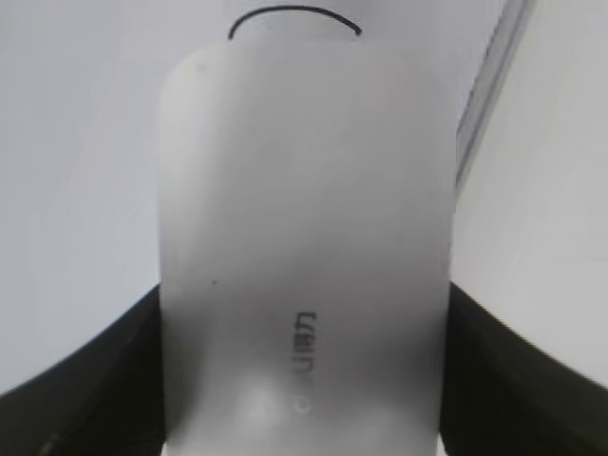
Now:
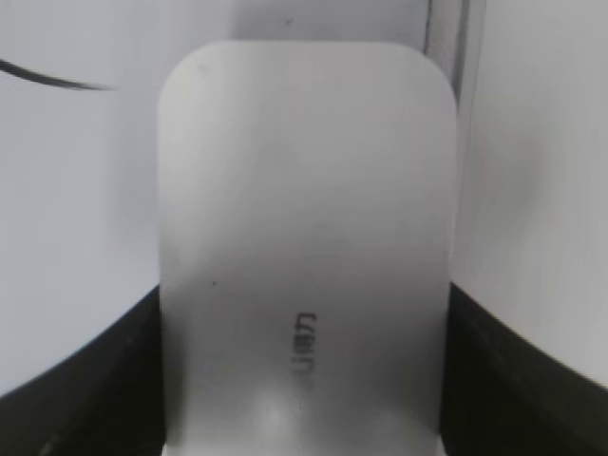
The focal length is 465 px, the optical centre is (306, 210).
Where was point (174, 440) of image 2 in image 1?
moved
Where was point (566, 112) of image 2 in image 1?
[535, 198]
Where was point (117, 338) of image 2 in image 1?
on the gripper
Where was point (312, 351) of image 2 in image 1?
moved
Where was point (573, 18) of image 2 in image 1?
[551, 152]
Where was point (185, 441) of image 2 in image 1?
moved
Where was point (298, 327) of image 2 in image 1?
moved
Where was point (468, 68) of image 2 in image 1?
[494, 163]
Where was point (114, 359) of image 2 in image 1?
on the gripper
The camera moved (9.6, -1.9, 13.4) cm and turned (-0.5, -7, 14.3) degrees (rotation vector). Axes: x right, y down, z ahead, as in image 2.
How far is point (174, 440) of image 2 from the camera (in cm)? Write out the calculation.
Match in image 1: it moved, so can't triangulate
Estimated depth ≈ 9.5 cm
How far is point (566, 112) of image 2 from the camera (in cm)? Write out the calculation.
Match in image 1: (535, 198)
Lens distortion: small
With the camera's turn undone = (535, 198) rotated by (0.5, 7, -14.3) degrees = (598, 125)
Disparity in x = 598 - 566 = 32 px
Pixels from centre = 598 - 306 = 292 px
Depth = (focal length * move right - pixels from centre * move ahead) / disparity = (465 * 9.6 - 292 * 13.4) / 32 = (4464 - 3912.8) / 32 = 551.2 / 32 = 17.2 cm
